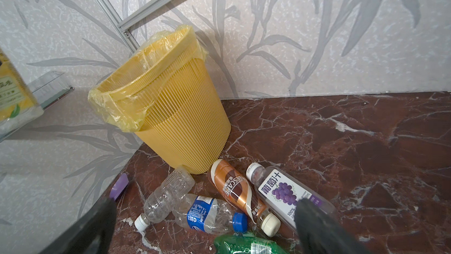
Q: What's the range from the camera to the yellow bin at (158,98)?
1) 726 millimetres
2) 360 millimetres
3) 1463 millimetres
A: 2
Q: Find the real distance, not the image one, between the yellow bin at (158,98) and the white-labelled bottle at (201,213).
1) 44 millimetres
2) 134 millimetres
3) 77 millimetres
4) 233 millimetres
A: 4
